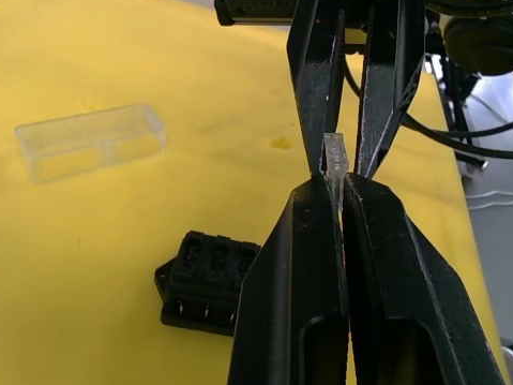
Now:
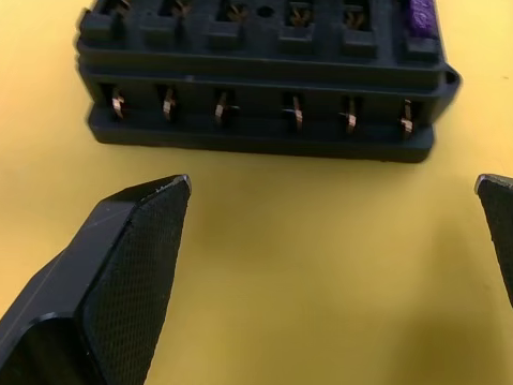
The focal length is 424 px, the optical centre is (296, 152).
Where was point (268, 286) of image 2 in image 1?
out of view
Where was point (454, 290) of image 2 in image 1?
out of view
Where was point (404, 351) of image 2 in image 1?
out of view
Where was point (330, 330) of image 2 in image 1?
out of view
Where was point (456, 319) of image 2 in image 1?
out of view
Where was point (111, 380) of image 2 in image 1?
on the gripper
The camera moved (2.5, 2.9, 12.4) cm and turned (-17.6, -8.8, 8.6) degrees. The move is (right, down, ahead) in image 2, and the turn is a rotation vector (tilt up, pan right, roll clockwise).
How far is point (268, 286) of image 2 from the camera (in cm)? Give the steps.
Same point in image 1: out of view, so can't triangulate
Depth by eye ≈ 9.8 cm
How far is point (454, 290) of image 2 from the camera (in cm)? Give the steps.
Same point in image 1: out of view, so can't triangulate
Depth by eye ≈ 9.7 cm
